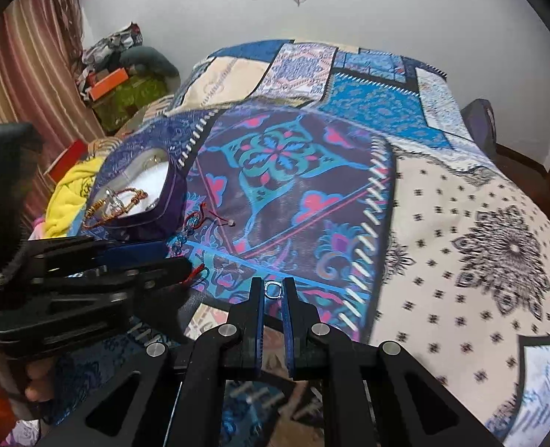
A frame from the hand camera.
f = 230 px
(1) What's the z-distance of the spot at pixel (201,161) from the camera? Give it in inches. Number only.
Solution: 8.7
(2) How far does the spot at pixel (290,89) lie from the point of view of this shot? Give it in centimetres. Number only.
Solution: 46.0
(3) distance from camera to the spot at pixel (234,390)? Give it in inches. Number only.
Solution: 4.0
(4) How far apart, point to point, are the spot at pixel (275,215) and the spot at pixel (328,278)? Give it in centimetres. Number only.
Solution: 6.2
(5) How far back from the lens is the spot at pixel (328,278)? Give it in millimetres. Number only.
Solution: 150
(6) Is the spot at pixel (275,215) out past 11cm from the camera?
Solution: yes
